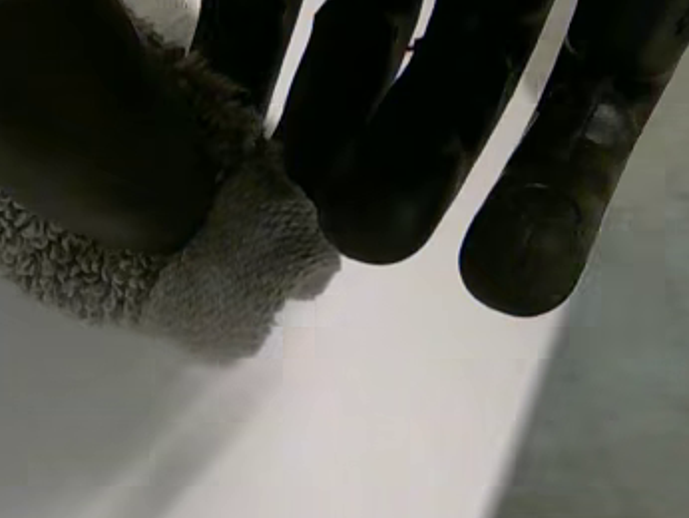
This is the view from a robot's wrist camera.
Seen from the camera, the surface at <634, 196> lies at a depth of 26 inches.
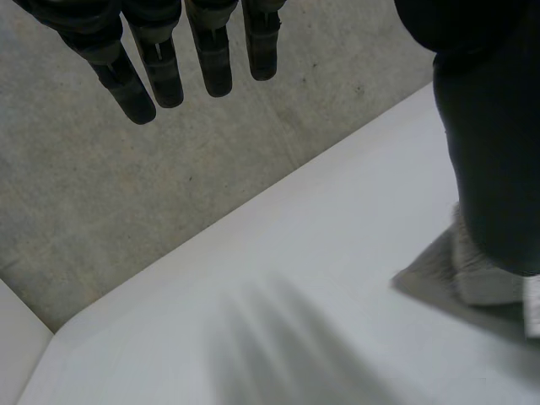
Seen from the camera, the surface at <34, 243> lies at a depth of 22 inches.
